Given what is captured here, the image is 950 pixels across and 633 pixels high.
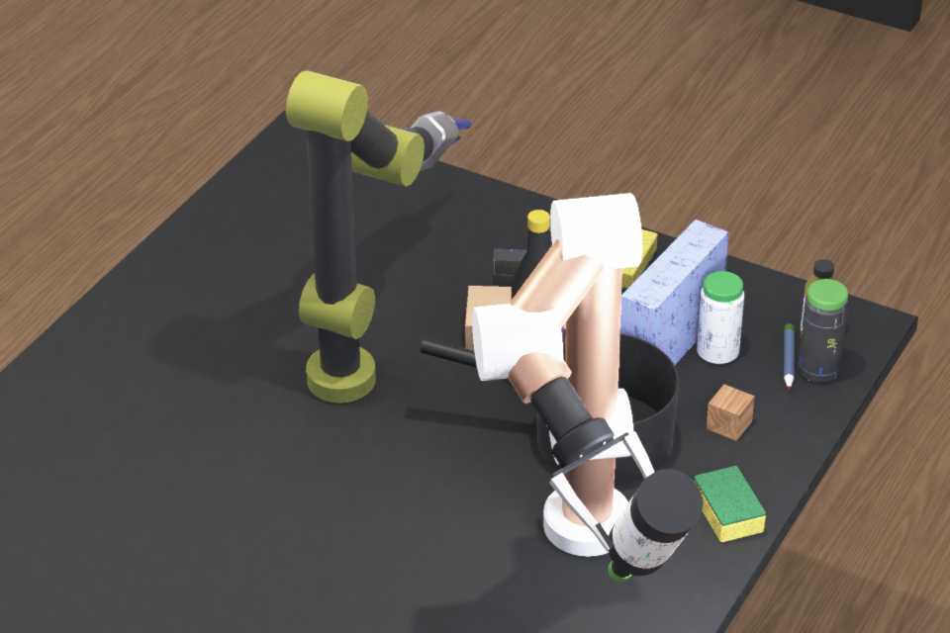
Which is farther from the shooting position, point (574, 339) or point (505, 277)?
point (505, 277)

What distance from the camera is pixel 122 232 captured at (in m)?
5.159

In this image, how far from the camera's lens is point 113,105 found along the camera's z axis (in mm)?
5549

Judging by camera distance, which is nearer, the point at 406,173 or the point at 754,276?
the point at 406,173

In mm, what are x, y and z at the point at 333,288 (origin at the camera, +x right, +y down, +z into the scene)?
(-198, -40, 3215)

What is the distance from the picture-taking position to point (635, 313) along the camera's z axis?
10.732 ft

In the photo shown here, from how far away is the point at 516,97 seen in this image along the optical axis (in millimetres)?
5566

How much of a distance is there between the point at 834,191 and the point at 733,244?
0.319 m

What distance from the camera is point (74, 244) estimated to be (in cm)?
512.7

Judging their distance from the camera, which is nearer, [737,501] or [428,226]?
[737,501]

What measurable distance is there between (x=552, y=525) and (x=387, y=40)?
9.416 feet

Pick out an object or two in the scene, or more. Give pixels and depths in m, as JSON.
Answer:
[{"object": "marker", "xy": [789, 354], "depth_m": 3.384}, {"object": "bottle", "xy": [653, 523], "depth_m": 2.573}]

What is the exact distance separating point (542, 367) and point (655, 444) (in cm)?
47.3

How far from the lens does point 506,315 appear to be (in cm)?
276.4

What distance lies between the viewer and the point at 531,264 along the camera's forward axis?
3210 mm

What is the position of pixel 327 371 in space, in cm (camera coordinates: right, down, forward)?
(-21.5, 8.0, 332.3)

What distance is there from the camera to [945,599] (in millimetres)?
4280

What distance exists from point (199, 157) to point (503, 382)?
2.182 meters
